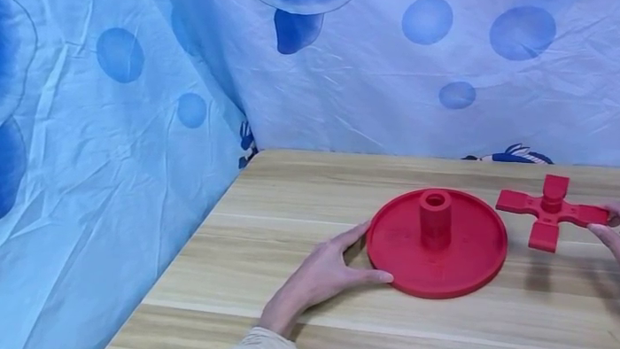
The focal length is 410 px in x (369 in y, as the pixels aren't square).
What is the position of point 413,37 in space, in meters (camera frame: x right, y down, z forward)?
(0.146, -0.220, 0.567)

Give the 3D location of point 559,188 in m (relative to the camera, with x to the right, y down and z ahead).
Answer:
(0.305, 0.022, 0.459)

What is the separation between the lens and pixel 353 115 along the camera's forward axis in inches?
28.53

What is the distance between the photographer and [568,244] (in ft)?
1.691

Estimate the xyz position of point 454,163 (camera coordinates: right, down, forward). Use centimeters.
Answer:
(25.5, -2.0, 70.0)

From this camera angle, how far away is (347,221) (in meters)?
0.652

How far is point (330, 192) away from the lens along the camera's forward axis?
715 millimetres

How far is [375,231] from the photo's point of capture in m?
0.610

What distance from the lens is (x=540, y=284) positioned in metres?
0.487

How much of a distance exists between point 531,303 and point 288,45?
1.764ft

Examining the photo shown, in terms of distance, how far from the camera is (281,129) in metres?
0.803

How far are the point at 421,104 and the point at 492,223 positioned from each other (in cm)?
24.0

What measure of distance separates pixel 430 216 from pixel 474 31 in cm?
29.7

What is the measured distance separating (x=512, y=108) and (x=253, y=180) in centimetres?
46.8

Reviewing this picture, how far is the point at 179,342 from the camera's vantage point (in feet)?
1.837

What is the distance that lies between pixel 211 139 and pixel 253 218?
16.5 cm

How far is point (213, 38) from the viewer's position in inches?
28.38

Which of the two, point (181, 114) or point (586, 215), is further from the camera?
point (181, 114)

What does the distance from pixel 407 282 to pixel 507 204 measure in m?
0.175
